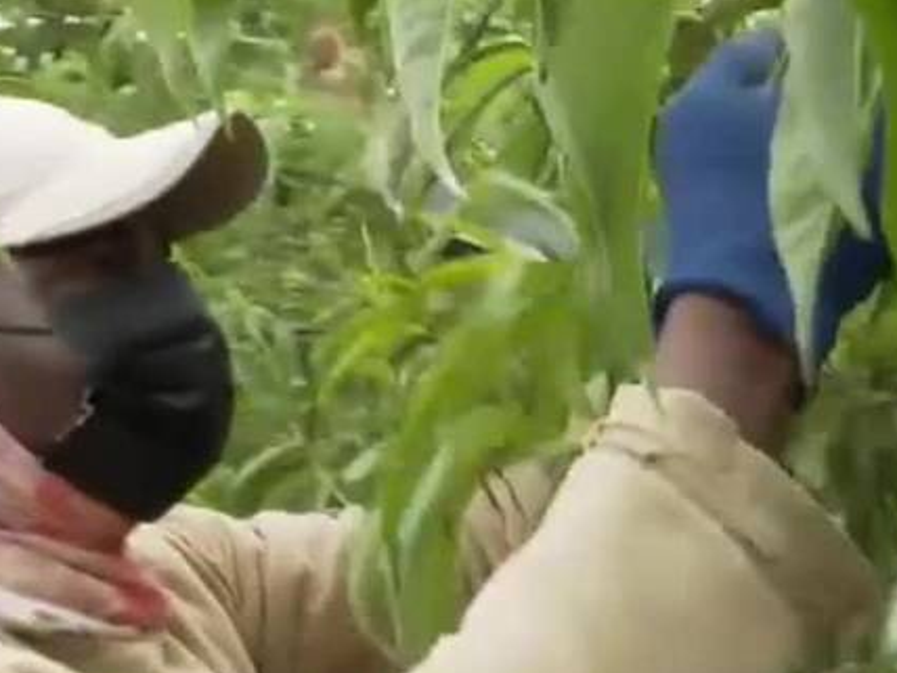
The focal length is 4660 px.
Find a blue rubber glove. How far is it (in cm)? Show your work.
Pixel: (738, 200)
Opposite edges: (701, 70), (814, 363)
Size in pixels = sqrt((814 - 701)^2 + (363 - 70)^2) = 314 px
True size ≈ 14.7 cm
Distance = focal length * true size / size in pixels = 4660 * 14.7 / 314 = 218.2 cm
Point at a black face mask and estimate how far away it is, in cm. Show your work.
Pixel: (143, 393)
Opposite edges: (137, 518), (151, 267)
Size in pixels = sqrt((151 - 137)^2 + (518 - 267)^2) = 251 px
True size ≈ 15.4 cm
Distance = focal length * true size / size in pixels = 4660 * 15.4 / 251 = 285.9 cm
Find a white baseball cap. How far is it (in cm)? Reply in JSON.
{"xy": [36, 181], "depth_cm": 277.2}
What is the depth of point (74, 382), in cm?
279.5
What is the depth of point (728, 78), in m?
2.145
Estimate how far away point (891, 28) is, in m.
1.624
